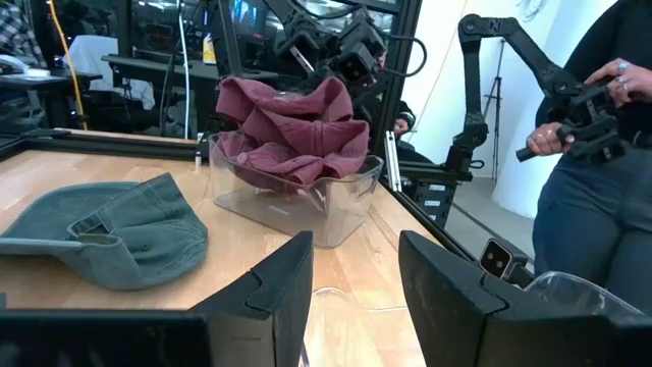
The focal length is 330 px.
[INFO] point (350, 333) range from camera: 32.9 cm
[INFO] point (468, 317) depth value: 6.5 cm
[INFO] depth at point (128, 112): 259.9 cm
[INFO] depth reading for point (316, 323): 33.5 cm
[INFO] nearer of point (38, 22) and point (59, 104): Point (59, 104)
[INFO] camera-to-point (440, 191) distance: 88.9 cm
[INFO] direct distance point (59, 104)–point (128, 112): 58.8 cm
